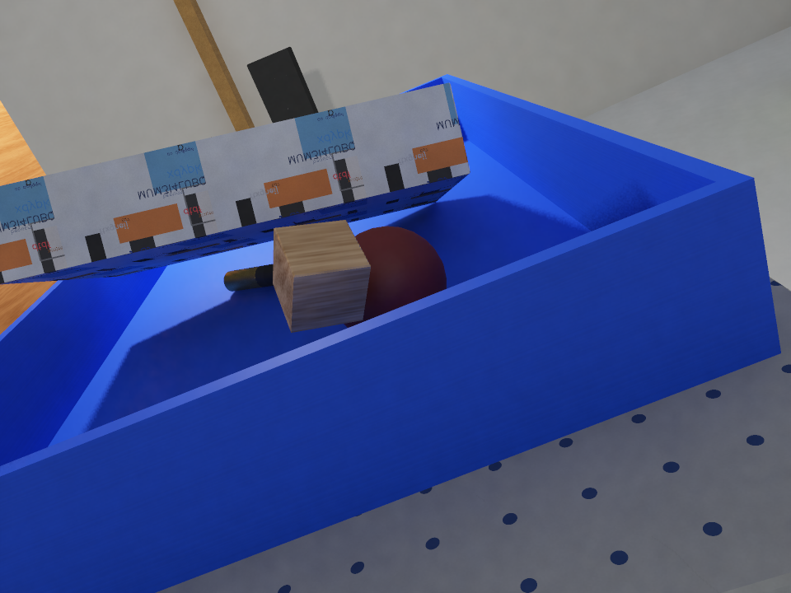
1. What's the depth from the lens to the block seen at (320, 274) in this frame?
around 29.1 cm
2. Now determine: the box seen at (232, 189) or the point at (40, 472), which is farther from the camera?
the box seen at (232, 189)
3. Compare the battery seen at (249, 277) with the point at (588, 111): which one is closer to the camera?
the battery seen at (249, 277)
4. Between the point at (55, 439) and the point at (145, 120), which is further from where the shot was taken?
the point at (145, 120)
